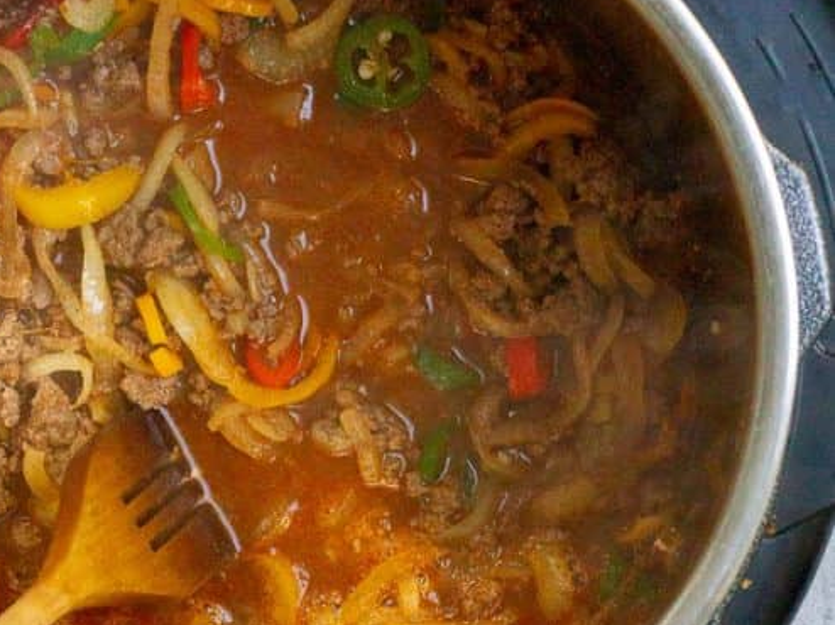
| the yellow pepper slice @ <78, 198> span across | 0.01 metres |
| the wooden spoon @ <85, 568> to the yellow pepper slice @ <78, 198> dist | 0.10 metres |
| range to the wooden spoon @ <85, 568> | 0.60 metres |
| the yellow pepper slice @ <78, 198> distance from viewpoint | 0.63 metres |
